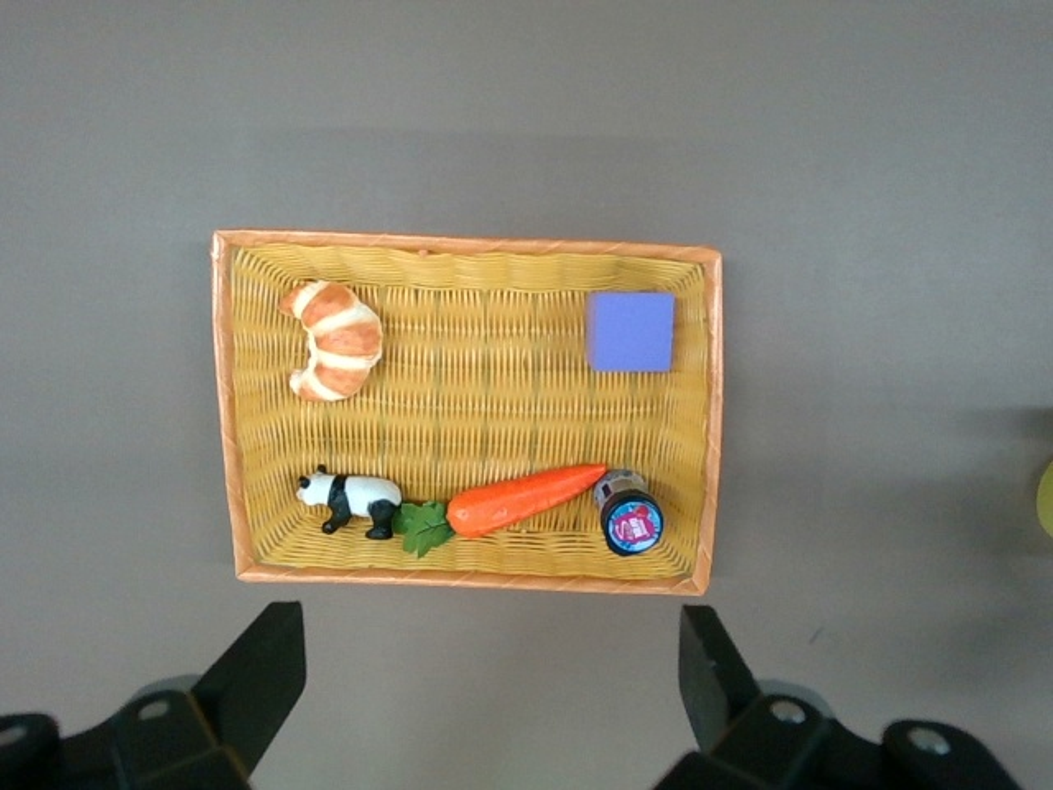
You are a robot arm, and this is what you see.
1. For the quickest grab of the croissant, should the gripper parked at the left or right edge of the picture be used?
left
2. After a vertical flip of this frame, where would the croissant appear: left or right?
left
